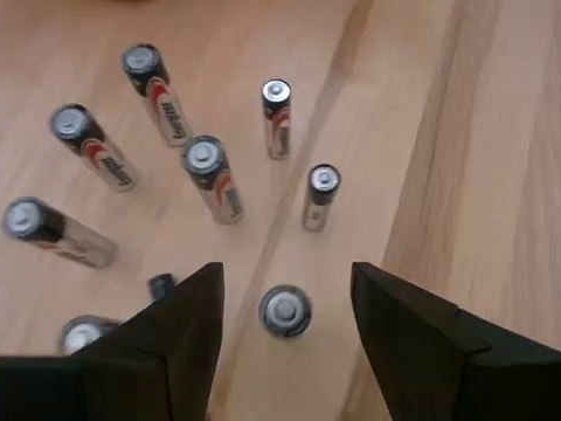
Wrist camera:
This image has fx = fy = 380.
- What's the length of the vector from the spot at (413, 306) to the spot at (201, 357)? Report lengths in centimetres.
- around 4.6 cm
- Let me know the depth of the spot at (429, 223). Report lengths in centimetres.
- around 15.6 cm
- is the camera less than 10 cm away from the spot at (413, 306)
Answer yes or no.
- yes
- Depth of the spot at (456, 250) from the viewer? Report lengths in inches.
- around 6.0 in
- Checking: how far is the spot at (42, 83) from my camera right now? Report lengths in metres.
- around 0.180 m
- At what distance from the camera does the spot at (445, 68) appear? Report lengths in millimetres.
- around 176 mm
